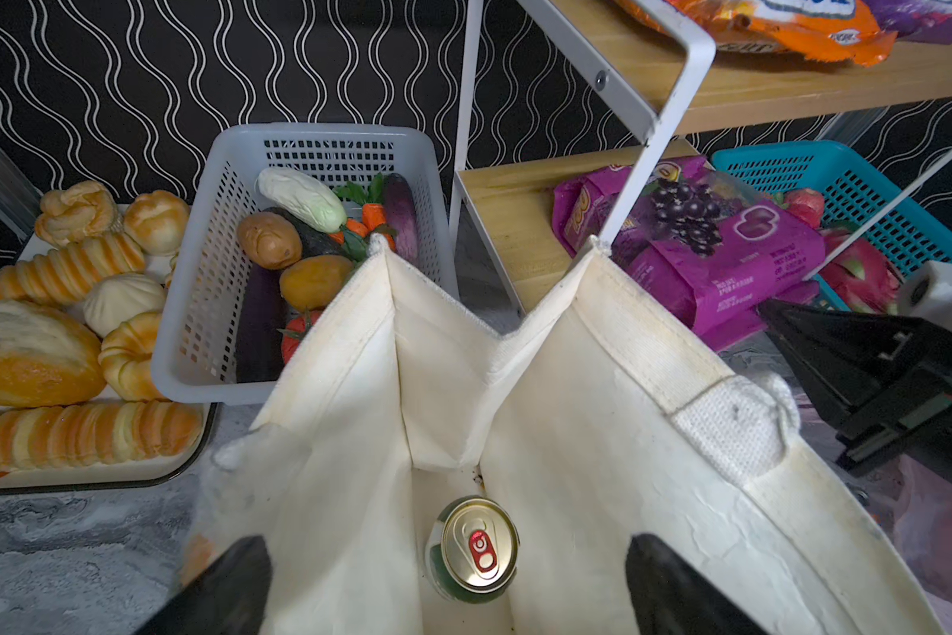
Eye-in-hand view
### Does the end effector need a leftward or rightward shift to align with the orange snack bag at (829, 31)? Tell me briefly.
Going by the photo, right.

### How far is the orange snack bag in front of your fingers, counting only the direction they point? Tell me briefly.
151 mm ahead.

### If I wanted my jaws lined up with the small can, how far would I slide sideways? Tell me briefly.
Close to 19 mm to the right.

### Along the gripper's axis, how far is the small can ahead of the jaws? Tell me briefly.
125 mm in the pointing direction.

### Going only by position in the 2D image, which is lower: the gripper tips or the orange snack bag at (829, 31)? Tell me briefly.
The gripper tips are lower in the 2D image.

